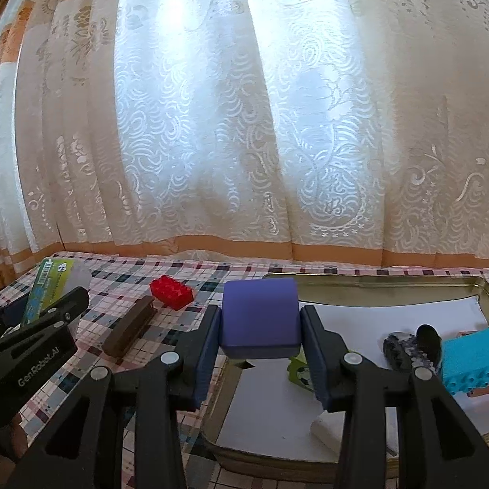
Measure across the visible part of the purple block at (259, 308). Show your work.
Actual size ≈ 4.0 cm
Endpoints: (259, 279), (260, 358)
Size in the image = sqrt((260 - 259)^2 + (358 - 279)^2) = 79 px
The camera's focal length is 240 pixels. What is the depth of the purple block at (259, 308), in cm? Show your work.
Depth = focal length * actual size / size in the image = 240 * 4.0 / 79 = 12.2 cm
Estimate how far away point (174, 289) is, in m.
0.307
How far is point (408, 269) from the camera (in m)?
0.340
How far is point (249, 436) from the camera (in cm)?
13.5
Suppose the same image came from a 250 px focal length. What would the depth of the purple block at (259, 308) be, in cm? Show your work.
Depth = focal length * actual size / size in the image = 250 * 4.0 / 79 = 12.7 cm
